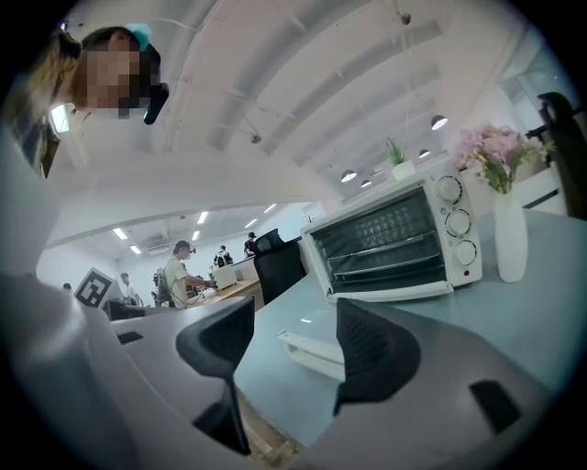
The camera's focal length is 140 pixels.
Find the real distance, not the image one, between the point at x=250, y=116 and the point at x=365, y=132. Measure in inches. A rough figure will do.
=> 123 inches
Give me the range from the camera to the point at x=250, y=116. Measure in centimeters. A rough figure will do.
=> 220 centimeters
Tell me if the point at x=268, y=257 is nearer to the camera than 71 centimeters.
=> nope
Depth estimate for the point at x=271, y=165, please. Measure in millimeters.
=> 3713 millimeters
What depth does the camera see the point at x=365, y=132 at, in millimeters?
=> 3209 millimeters
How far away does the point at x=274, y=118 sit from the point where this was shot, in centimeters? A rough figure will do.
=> 248 centimeters
